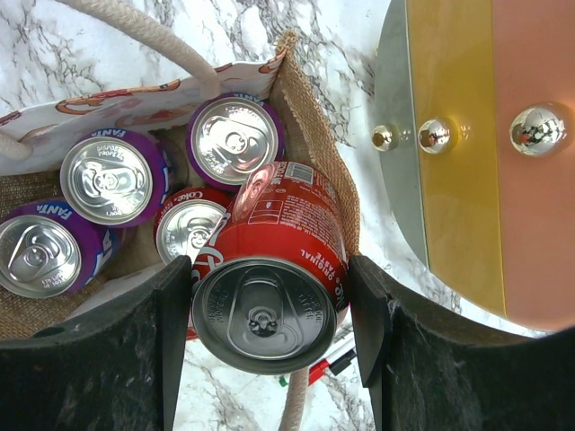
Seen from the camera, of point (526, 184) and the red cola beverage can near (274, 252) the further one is point (526, 184).
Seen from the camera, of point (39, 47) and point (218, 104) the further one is point (39, 47).
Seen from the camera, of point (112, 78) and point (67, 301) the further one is point (112, 78).
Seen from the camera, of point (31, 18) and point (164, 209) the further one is point (31, 18).
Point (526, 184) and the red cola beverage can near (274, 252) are 12.9 cm apart.
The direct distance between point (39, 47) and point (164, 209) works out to 20.3 cm.
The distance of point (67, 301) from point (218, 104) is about 18.3 cm.
